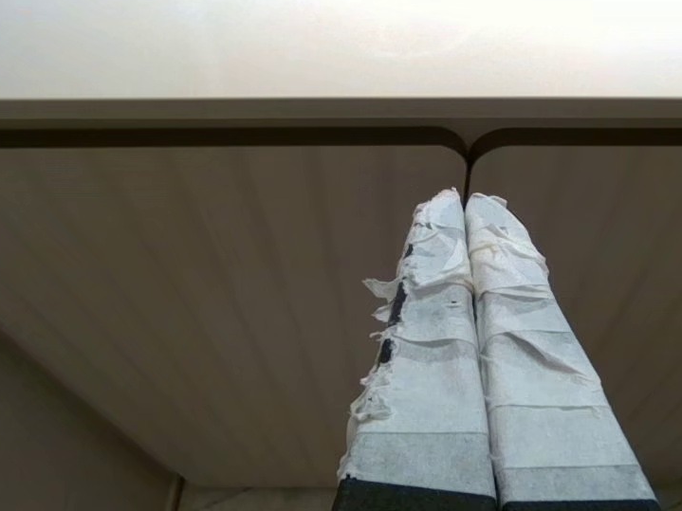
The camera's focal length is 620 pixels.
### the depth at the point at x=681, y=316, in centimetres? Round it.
Somewhere near 52 cm.

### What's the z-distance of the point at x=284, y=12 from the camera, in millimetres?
I'd say 396 mm.

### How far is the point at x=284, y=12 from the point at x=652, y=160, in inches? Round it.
Somewhere around 10 in.

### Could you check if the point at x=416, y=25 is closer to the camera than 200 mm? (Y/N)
N

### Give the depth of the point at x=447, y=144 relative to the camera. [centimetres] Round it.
37 cm or so.

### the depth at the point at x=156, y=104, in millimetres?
Somewhere near 364 mm.

